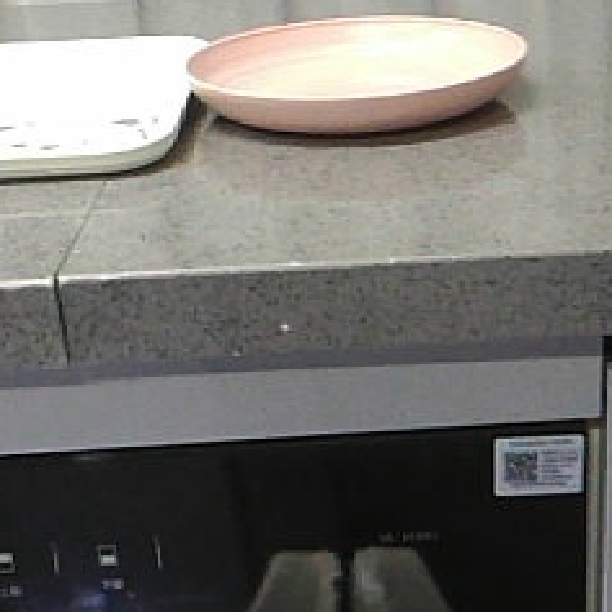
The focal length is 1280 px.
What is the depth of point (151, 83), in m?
0.785
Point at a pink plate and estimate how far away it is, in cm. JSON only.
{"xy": [334, 76], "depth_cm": 77.3}
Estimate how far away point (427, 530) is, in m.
0.589
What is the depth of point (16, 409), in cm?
55.7
